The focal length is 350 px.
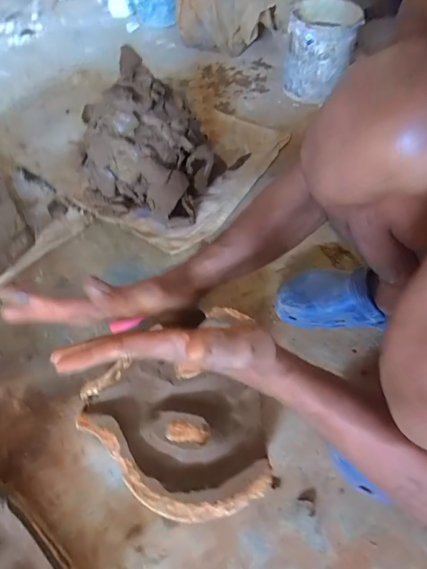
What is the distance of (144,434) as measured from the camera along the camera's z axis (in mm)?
484

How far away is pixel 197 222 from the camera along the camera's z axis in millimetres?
737

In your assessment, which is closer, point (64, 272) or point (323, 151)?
point (323, 151)

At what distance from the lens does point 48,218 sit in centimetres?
76.3

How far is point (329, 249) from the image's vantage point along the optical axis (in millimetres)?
679

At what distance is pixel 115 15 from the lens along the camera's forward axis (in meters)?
1.29

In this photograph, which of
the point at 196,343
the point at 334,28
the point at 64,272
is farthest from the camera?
the point at 334,28

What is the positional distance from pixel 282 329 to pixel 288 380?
319 mm

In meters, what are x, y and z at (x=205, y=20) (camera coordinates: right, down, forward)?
(-0.024, -0.768, 1.022)

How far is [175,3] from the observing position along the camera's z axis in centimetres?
111.1

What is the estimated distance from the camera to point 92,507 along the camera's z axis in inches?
18.91

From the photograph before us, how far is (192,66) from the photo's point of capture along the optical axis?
41.60 inches

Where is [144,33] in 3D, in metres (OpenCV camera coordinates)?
(-0.235, -0.864, 1.217)

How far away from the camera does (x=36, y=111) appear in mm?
952

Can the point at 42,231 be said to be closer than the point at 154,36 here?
Yes

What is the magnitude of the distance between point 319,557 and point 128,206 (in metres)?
0.66

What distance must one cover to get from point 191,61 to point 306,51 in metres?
0.38

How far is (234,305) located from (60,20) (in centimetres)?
132.8

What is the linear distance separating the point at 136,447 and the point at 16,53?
134.9cm

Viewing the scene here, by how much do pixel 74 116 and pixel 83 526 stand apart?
36.56 inches

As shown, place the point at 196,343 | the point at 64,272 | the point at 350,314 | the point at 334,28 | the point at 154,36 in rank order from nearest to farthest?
the point at 196,343 < the point at 350,314 < the point at 64,272 < the point at 334,28 < the point at 154,36

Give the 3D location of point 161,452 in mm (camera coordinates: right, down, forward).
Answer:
(-69, 226, 473)

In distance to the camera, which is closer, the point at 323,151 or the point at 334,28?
the point at 323,151
